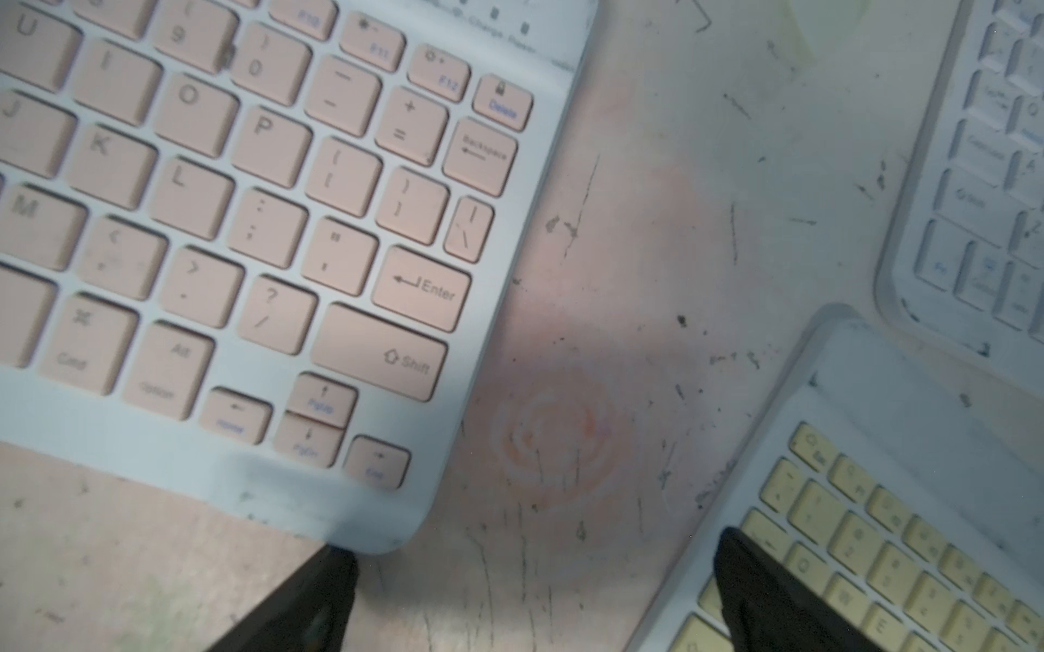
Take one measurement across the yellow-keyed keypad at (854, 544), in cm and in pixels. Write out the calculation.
Actual size: about 1.4 cm
Opposite edges: (843, 564), (867, 524)
Size in pixels = sqrt((867 - 843)^2 + (564 - 524)^2) = 47 px
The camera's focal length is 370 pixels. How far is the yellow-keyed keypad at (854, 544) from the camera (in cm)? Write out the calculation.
Distance = focal length * actual size / size in pixels = 370 * 1.4 / 47 = 11.0 cm
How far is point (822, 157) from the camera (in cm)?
12.0
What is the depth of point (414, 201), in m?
0.090
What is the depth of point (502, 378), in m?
0.104
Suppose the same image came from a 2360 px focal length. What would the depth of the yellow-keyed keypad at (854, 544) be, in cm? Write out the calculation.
Distance = focal length * actual size / size in pixels = 2360 * 1.4 / 47 = 70.3 cm
